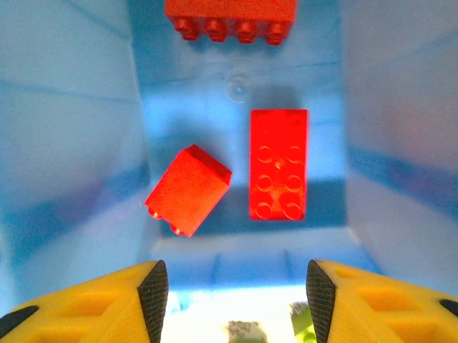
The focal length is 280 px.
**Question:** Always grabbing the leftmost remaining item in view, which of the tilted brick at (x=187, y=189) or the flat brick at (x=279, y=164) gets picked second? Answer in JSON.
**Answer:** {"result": "the flat brick"}

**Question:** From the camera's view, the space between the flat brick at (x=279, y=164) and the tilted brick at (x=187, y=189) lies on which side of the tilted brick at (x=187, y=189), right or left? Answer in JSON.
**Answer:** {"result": "right"}

